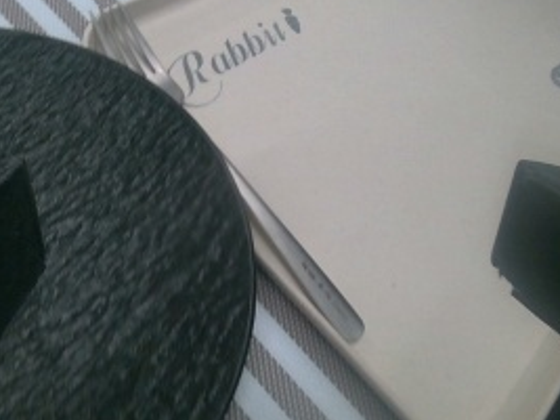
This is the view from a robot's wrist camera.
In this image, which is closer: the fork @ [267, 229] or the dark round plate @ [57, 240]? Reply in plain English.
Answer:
Looking at the fork @ [267, 229] and the dark round plate @ [57, 240], what sits nearer the lens is the dark round plate.
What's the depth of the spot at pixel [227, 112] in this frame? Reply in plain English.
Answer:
The depth of the spot at pixel [227, 112] is 9.0 in.
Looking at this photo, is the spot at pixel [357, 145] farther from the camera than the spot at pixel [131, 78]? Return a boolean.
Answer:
True
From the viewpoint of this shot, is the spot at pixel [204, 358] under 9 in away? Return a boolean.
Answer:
True
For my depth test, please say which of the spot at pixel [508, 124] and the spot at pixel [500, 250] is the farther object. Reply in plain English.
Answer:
Between the spot at pixel [508, 124] and the spot at pixel [500, 250], the object deeper in the scene is the spot at pixel [508, 124].
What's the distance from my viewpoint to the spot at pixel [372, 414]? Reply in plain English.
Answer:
From the lens, the spot at pixel [372, 414] is about 7.0 in away.
